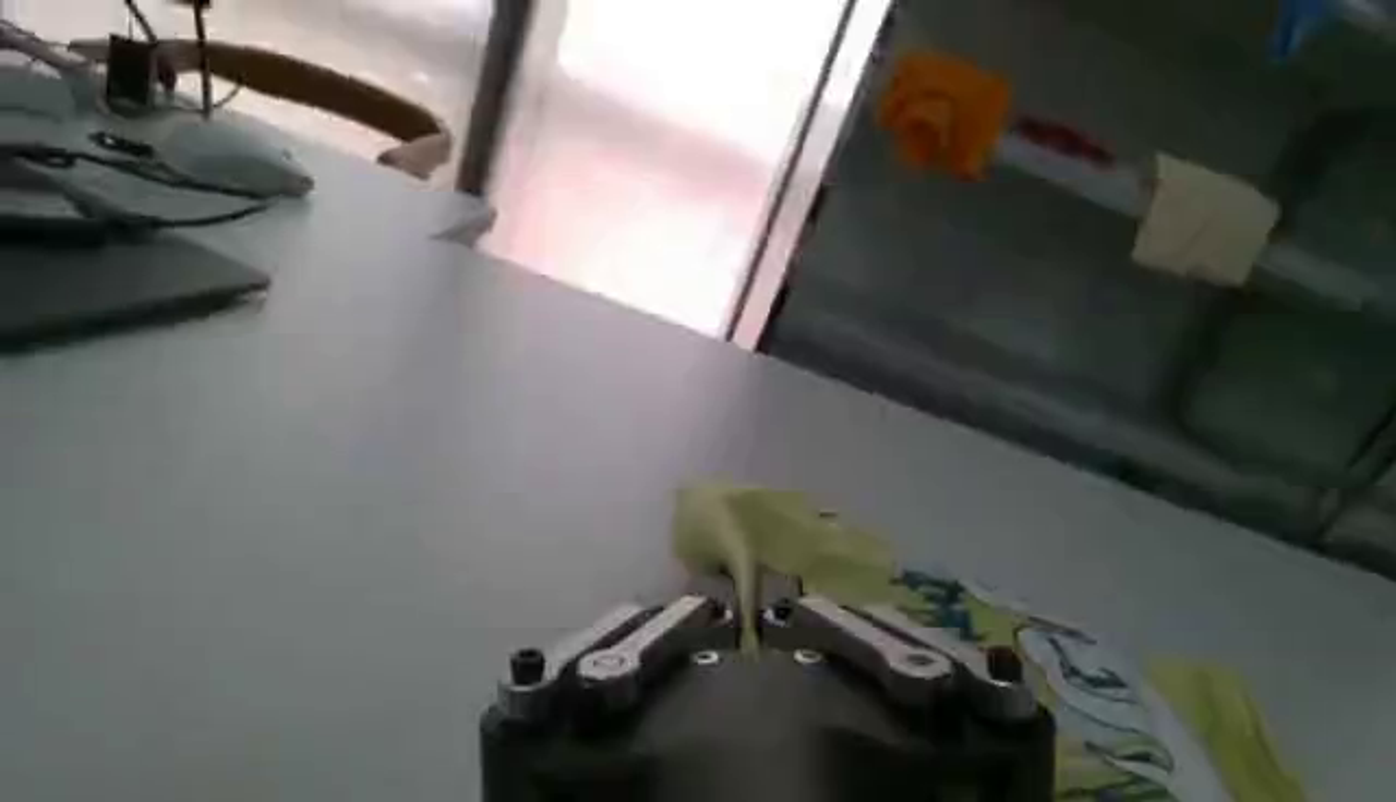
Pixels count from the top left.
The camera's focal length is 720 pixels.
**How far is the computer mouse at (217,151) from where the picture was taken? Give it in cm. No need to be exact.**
54 cm

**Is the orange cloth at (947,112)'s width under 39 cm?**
yes

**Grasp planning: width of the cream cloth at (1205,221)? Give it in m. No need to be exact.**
0.20 m

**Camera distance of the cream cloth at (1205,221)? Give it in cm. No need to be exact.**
111 cm

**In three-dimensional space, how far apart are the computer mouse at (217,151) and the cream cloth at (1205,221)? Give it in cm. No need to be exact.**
129 cm

